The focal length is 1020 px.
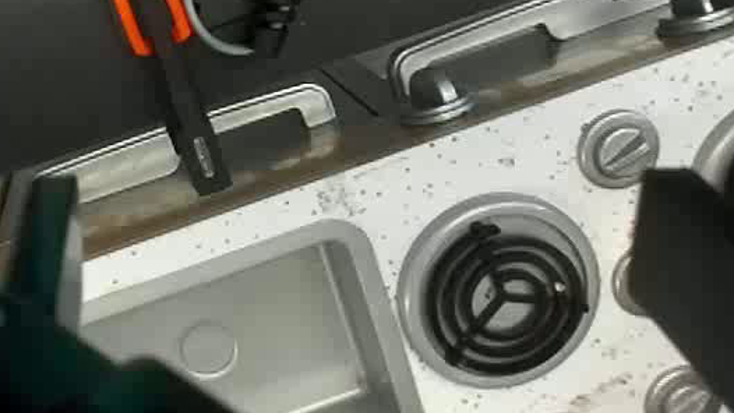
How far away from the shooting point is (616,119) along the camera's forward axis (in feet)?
2.27

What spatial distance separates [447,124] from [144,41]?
11.05 inches

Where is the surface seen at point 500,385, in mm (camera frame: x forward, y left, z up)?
(731, -86, -118)

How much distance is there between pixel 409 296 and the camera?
0.69 m

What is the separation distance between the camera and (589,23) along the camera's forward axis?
2.643 ft

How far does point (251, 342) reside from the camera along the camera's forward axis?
0.76m

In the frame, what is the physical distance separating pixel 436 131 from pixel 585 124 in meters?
0.09

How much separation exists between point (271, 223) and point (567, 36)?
0.29m

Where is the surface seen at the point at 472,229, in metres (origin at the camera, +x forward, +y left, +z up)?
(0.688, -0.066, -0.014)

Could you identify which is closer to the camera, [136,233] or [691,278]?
[691,278]

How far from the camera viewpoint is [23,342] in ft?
0.35

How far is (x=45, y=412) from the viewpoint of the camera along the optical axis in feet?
0.30

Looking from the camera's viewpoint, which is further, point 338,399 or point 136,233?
point 338,399

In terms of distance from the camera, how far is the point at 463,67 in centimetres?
78.2

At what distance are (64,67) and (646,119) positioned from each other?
1.293ft

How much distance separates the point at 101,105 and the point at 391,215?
0.25 metres

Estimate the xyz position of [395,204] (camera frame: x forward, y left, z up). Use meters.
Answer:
(0.677, -0.017, 0.002)

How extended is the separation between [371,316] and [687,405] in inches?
9.20

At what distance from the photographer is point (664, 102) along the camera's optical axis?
70.0 centimetres

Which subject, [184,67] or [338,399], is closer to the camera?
[184,67]

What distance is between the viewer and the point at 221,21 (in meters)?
0.47

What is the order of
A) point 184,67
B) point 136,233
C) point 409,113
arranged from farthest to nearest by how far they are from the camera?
point 409,113 → point 136,233 → point 184,67

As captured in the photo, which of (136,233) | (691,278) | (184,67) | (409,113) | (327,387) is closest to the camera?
(691,278)
